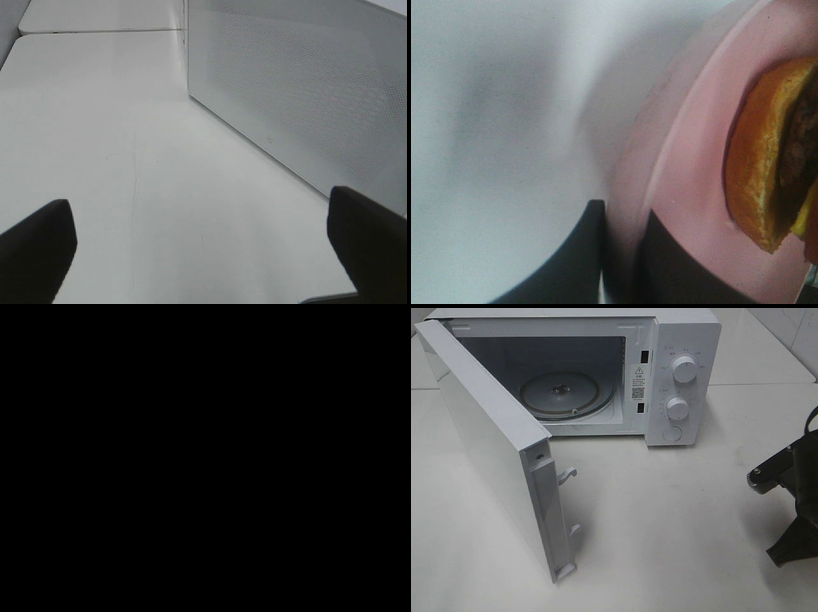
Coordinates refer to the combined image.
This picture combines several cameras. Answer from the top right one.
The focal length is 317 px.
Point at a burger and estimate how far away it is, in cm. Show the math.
Position in the image: (767, 159)
Edges: (771, 70), (771, 253)
Size in pixels = 253 - 70 = 183 px
Actual size ≈ 8.7 cm
Depth = focal length · actual size / size in pixels = 317 · 8.7 / 183 = 15.1 cm
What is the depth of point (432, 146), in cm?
13.4
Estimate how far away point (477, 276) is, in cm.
15.4
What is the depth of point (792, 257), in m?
0.199
